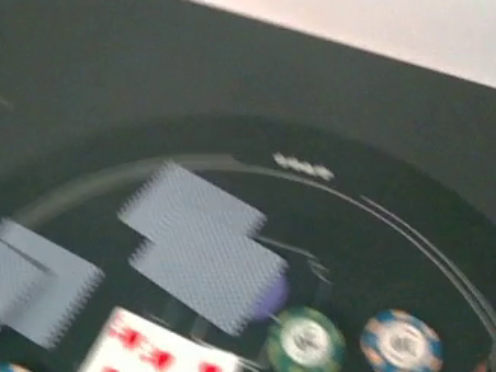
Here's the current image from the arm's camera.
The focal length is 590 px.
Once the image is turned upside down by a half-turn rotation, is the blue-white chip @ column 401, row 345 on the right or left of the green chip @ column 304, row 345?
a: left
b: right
a
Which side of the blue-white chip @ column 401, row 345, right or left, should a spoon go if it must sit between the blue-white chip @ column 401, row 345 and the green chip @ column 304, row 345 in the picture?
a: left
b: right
a
